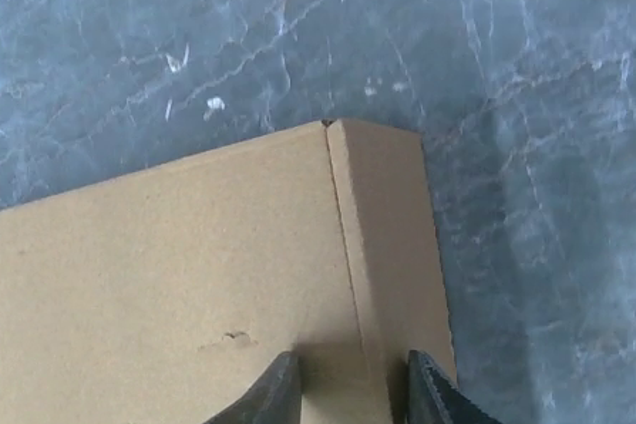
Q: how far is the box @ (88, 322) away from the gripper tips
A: Roughly 0.088 meters
